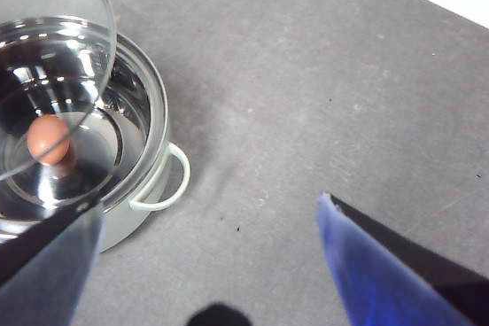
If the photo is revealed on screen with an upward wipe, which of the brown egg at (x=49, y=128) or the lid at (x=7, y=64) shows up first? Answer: the brown egg
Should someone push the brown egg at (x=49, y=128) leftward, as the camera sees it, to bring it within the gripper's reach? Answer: no
